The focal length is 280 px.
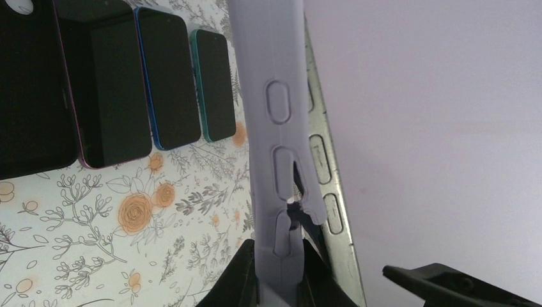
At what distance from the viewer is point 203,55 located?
35.6 centimetres

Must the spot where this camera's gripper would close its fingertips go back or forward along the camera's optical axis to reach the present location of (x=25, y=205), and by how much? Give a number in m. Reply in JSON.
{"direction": "forward", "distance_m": 0.097}

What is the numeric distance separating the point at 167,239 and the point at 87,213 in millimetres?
100

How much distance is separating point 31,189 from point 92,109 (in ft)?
0.242

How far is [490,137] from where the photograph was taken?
24.06 inches

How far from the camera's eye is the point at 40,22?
196mm

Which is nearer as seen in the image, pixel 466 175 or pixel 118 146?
pixel 118 146

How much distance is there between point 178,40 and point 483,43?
2.059 ft

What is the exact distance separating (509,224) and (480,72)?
353 mm

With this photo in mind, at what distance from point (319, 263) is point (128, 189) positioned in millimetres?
248

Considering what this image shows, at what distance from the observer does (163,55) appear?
295 millimetres

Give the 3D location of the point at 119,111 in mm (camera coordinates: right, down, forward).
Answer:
(-139, -37, 249)

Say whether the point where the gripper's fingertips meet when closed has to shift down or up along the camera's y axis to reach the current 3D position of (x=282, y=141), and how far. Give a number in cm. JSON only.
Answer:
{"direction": "up", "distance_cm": 3.7}

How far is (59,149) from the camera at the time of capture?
0.205 metres

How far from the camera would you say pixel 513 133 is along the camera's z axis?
59.3 centimetres

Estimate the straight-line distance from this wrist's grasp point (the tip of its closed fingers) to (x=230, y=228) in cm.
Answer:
34.9

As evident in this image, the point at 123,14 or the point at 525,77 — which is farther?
the point at 525,77

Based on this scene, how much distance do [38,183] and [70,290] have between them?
0.295ft

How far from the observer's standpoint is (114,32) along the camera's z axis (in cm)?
24.4

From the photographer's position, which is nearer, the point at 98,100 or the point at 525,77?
the point at 98,100

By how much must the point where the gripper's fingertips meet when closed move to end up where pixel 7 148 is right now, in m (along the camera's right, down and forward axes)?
(-0.173, -0.037, 0.082)

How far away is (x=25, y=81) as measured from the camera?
18.7 centimetres

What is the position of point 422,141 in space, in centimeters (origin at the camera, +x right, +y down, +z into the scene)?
(36.4, -2.8, 66.7)

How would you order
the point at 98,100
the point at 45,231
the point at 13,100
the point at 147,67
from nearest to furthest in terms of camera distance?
the point at 13,100
the point at 45,231
the point at 98,100
the point at 147,67

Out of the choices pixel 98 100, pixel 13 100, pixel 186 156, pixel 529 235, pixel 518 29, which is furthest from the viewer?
pixel 529 235

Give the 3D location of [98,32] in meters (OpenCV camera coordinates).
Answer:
(-0.147, -0.101, 0.231)

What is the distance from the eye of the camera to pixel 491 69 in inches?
23.14
